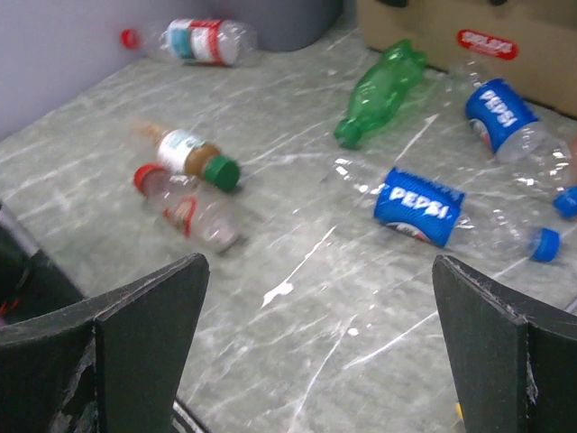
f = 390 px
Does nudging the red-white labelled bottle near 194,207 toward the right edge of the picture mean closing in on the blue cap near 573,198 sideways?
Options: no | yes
yes
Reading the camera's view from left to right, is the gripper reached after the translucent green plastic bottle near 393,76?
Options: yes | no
no
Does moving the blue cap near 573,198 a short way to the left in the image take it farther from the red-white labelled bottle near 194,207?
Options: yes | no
no
